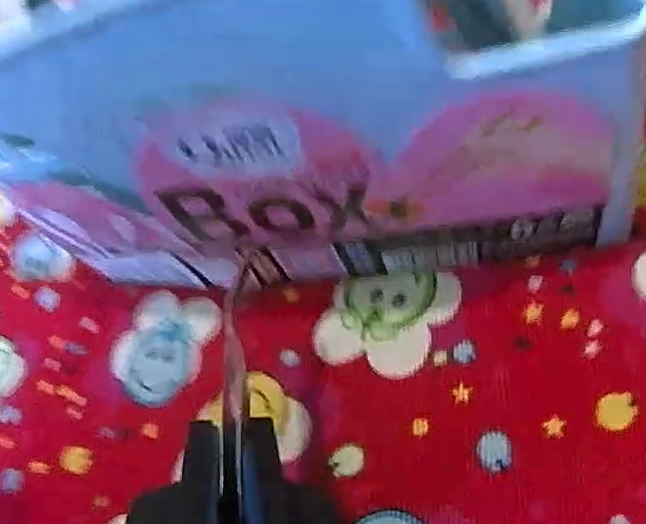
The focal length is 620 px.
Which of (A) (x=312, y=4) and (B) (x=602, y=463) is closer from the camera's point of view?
(A) (x=312, y=4)

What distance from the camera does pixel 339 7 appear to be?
0.095m

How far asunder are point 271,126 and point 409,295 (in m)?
0.066

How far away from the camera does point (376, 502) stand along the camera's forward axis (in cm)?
14.0

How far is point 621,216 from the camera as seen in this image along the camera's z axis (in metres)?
0.148

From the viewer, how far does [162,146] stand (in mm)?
130

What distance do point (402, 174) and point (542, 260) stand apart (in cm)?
5.0

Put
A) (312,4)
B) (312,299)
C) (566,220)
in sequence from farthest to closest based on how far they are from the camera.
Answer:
(312,299)
(566,220)
(312,4)

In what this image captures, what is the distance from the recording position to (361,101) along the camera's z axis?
0.115 m

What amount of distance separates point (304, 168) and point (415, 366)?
5.8 centimetres

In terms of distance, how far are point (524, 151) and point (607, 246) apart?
0.047 metres

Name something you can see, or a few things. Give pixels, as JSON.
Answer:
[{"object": "thin metal utensil", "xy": [235, 348]}]

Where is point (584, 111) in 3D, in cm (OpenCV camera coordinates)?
(5.3, -3.0, 11.4)

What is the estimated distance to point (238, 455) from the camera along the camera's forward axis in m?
0.107

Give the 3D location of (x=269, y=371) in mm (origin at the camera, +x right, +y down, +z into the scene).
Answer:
(-15, 31, 170)

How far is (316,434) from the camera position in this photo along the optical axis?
0.155 metres

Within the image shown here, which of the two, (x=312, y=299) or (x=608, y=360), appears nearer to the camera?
(x=608, y=360)

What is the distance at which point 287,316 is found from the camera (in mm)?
177
